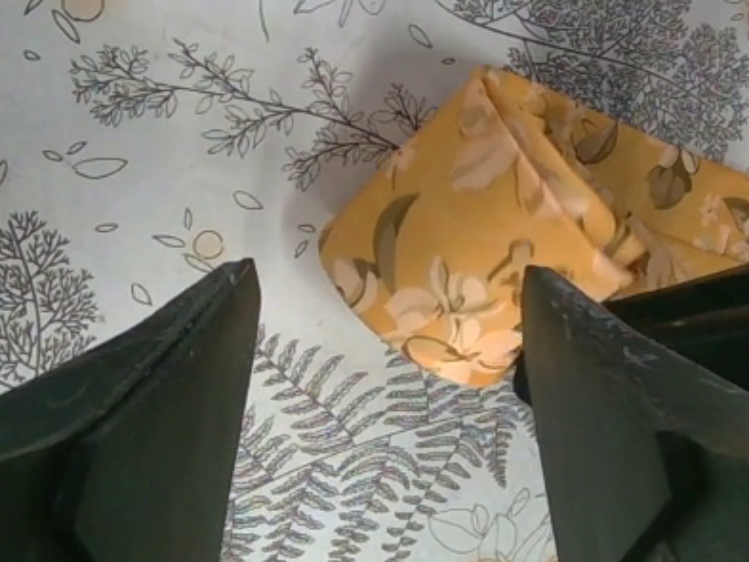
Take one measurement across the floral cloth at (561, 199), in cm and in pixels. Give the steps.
Real size ~ 6.1 cm
Endpoints: (502, 71), (607, 297)
Size in pixels = sqrt((607 - 502)**2 + (297 - 71)**2) = 249 px
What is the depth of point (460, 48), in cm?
22.4
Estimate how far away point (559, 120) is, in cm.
23.8
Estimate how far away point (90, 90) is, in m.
0.179
